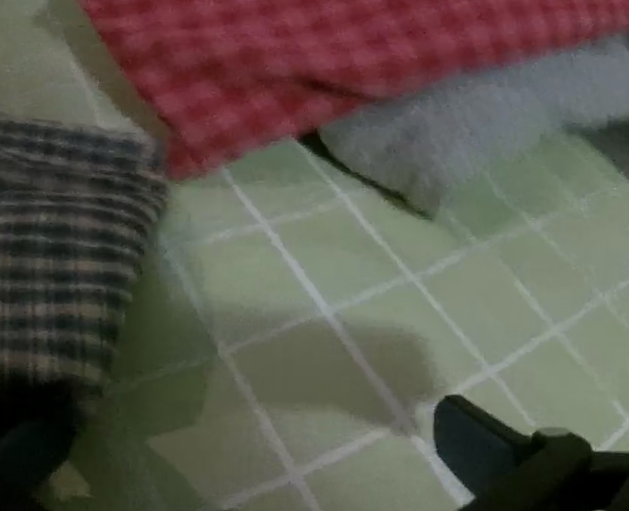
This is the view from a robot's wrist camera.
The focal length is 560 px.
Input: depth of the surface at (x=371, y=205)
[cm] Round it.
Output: 23 centimeters, roughly.
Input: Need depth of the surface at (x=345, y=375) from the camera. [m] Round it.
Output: It's roughly 0.17 meters from the lens.
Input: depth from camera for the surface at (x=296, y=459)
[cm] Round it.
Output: It's 15 centimeters away.
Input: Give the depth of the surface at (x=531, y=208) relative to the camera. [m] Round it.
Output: Estimated at 0.25 meters.
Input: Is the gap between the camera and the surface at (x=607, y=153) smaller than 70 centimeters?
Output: Yes
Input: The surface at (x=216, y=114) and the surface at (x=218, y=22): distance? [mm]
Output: ~36 millimeters
